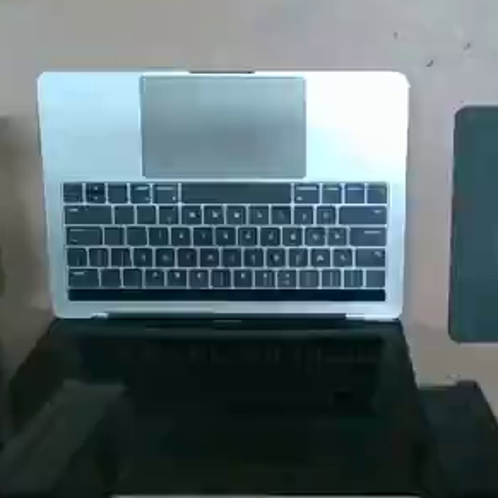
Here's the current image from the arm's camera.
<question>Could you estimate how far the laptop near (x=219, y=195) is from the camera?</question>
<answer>Roughly 56.1 cm.</answer>
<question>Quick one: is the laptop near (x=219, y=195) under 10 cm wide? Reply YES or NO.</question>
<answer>NO.</answer>
